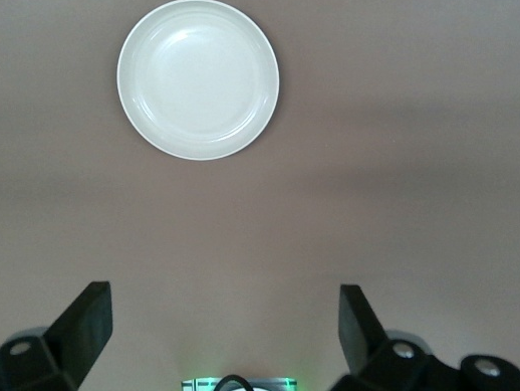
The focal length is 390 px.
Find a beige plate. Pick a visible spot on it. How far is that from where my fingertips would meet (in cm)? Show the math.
Where the fingertips would meet: at (228, 292), depth ≈ 16.4 cm
Beige plate: at (199, 77), depth ≈ 49.6 cm
Ahead = object depth - fingertip depth = 49.6 - 16.4 = 33.2 cm
Right of the fingertips ≈ -6.0 cm
Down from the fingertips ≈ -15.3 cm
Straight-line distance = sqrt(ahead^2 + right^2 + down^2) = sqrt(33.2^2 + (-6.0)^2 + (-15.3)^2) = 37.0 cm
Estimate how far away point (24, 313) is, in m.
0.61
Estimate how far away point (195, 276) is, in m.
0.60
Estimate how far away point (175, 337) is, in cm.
63.3
